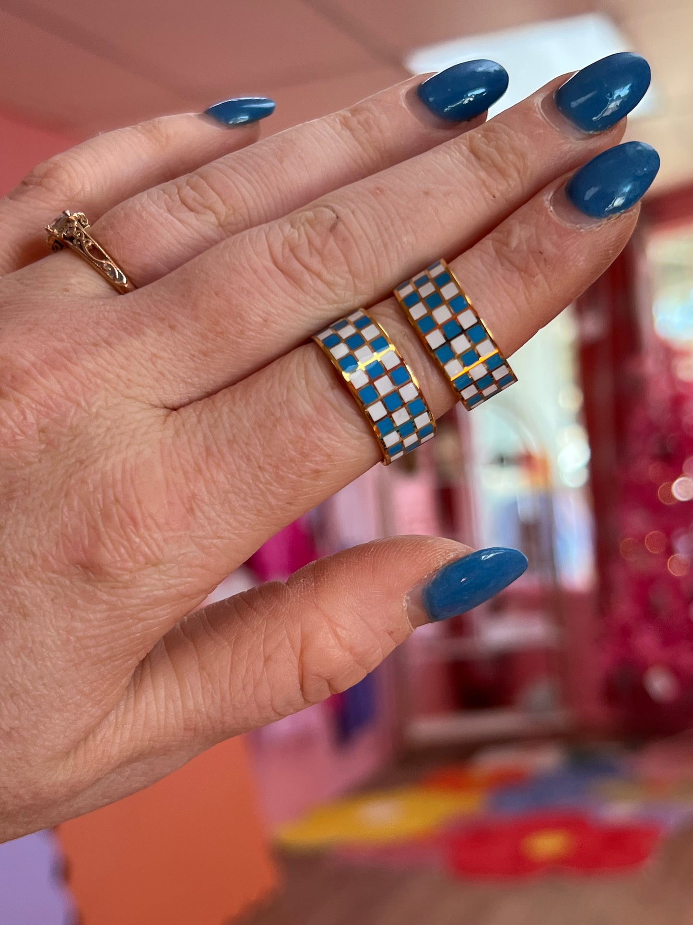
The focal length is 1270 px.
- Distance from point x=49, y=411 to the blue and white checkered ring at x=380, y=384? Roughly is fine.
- 44 mm.
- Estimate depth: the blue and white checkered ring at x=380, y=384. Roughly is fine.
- 169 mm.
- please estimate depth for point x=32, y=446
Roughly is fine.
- 169 mm.
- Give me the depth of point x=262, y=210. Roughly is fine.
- 195 mm.
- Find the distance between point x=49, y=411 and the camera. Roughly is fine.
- 170 mm.
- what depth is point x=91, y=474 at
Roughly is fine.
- 167 mm.
